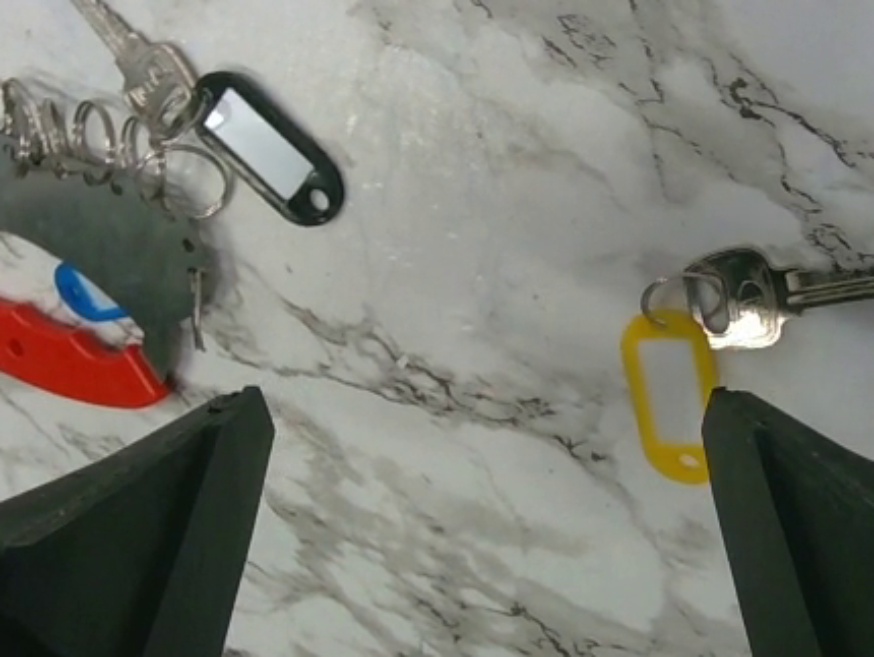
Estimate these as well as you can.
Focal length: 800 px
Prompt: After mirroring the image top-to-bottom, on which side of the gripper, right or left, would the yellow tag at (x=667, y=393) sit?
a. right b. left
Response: a

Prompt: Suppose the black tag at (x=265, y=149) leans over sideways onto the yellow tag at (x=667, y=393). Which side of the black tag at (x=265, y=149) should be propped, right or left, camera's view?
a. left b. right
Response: b

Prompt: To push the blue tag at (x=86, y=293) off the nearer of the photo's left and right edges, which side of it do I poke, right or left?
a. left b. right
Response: b

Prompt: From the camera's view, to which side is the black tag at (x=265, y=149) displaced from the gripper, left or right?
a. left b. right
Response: a

